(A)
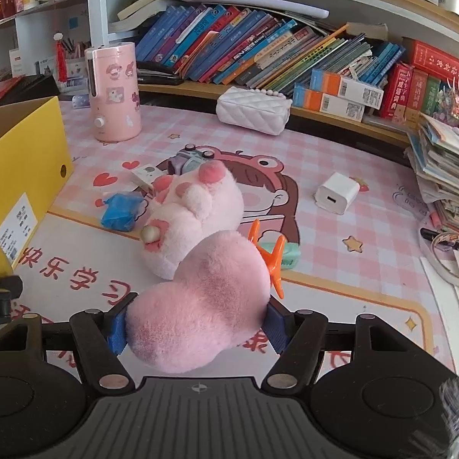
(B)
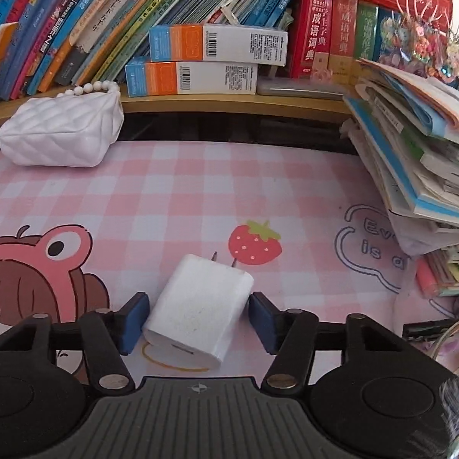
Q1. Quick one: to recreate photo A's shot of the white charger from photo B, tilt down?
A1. Yes.

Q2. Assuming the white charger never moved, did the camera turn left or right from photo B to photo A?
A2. Left.

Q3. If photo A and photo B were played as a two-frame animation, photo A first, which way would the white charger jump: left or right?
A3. Left.

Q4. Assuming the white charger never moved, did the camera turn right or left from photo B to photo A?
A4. Left.

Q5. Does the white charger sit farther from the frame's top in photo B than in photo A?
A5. Yes.

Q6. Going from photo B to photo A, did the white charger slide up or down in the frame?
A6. Up.

